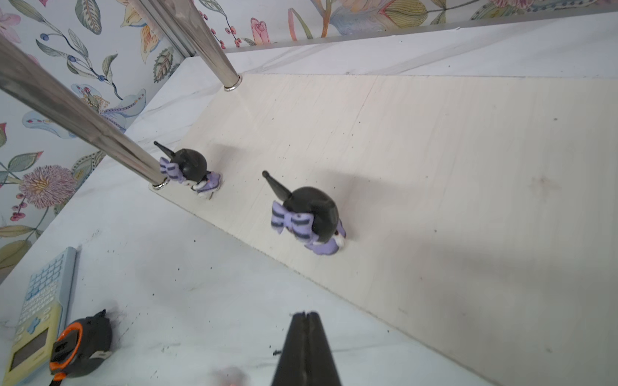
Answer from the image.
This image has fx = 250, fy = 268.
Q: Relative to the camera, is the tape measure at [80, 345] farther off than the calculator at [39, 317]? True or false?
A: false
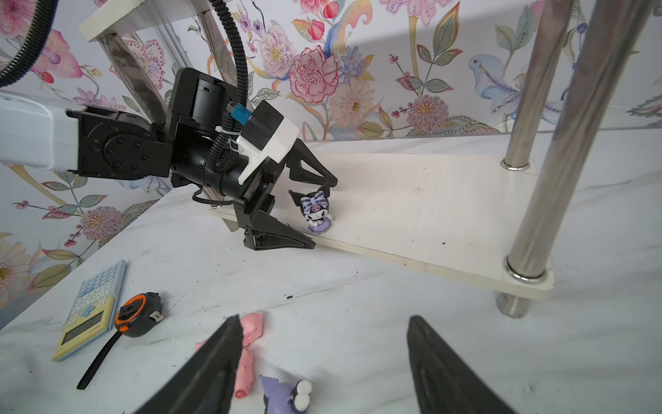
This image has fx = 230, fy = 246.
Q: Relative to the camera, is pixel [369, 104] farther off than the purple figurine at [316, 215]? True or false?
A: true
